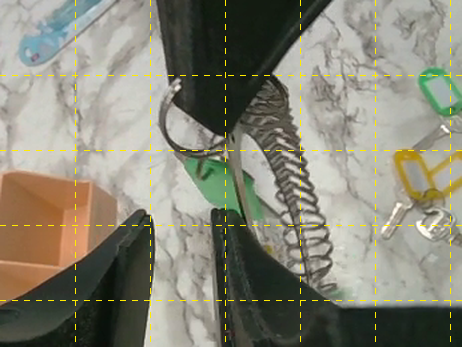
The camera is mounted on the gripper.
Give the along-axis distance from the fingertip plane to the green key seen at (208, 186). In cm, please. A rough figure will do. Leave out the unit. 1
